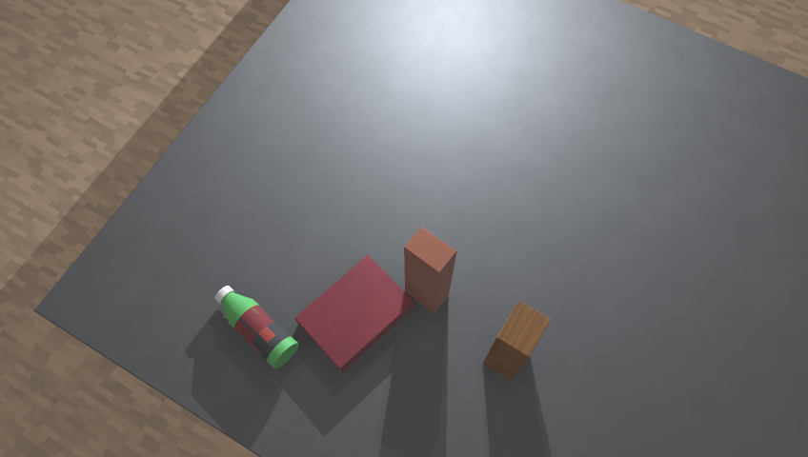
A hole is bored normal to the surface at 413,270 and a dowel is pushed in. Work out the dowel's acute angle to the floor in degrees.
0°.
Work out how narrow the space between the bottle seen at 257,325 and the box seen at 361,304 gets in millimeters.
21 mm.
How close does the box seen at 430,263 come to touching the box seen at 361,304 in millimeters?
8 mm.
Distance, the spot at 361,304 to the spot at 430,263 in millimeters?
198 mm.
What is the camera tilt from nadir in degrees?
23°.
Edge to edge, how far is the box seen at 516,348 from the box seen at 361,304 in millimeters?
140 mm.
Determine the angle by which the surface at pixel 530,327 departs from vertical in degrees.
90°.
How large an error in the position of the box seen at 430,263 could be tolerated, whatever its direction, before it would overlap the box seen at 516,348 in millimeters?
104 mm.
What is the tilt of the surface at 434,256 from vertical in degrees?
90°.
